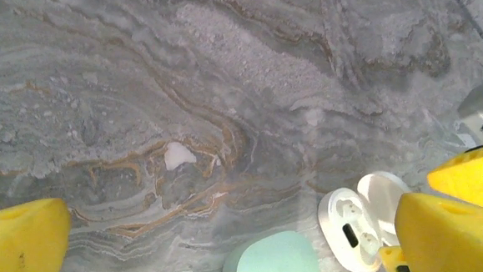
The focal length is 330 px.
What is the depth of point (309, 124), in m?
0.281
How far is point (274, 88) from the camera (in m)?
0.280
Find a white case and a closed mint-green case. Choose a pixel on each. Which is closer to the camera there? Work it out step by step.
White case: at (355, 225), depth ~ 23.9 cm
Closed mint-green case: at (276, 263), depth ~ 18.7 cm
Compare the depths: 18.7 < 23.9
Answer: closed mint-green case
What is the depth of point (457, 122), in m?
0.395
